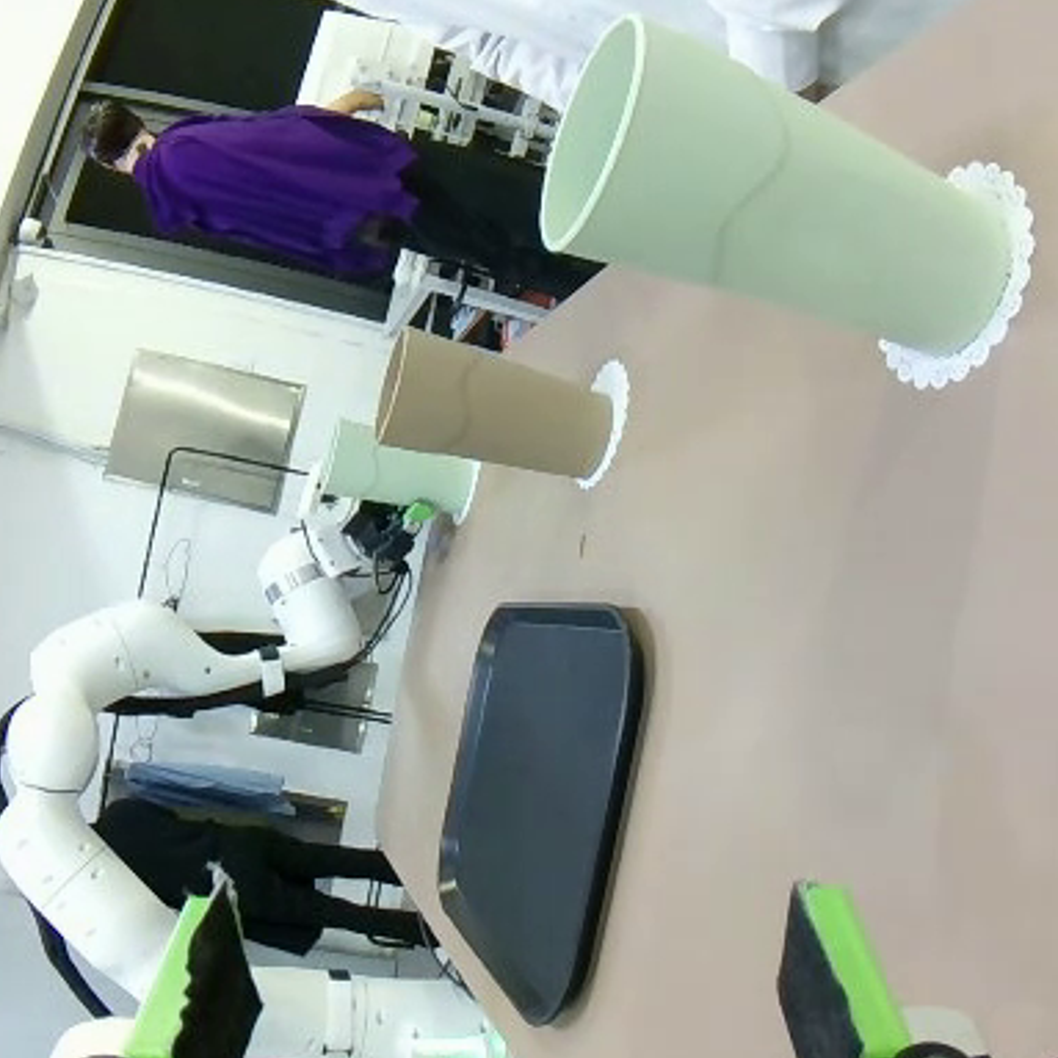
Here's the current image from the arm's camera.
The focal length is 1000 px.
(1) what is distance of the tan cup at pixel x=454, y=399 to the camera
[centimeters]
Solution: 65.1 cm
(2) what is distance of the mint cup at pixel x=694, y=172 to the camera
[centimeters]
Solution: 27.8 cm
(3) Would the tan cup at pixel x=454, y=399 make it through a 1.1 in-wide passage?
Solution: no
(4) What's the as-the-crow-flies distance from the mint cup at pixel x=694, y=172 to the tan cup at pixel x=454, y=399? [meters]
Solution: 0.384 m
